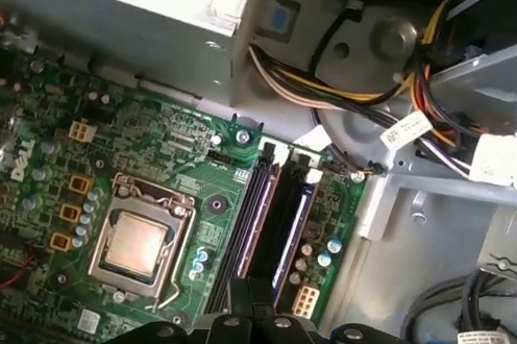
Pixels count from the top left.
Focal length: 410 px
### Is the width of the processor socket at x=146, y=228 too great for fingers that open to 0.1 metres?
Nope.

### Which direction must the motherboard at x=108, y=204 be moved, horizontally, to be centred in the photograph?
Right.

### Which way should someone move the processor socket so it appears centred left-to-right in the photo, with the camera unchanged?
Right.

